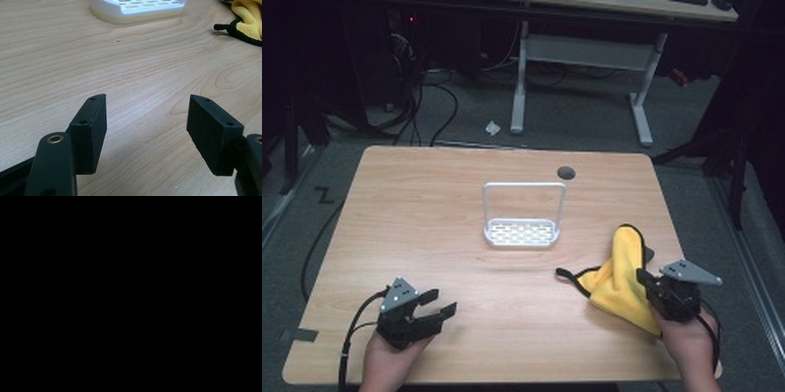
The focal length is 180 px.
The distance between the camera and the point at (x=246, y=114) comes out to 18.0 centimeters.
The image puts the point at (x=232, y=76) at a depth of 21.8 centimeters.
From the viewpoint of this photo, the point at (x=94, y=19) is 22.9 centimeters away.
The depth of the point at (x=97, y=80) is 16.4 centimeters.
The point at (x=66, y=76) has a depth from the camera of 15.8 centimeters.
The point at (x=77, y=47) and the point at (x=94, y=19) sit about 6.6 centimeters from each other.
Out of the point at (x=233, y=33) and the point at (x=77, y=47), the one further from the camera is the point at (x=233, y=33).
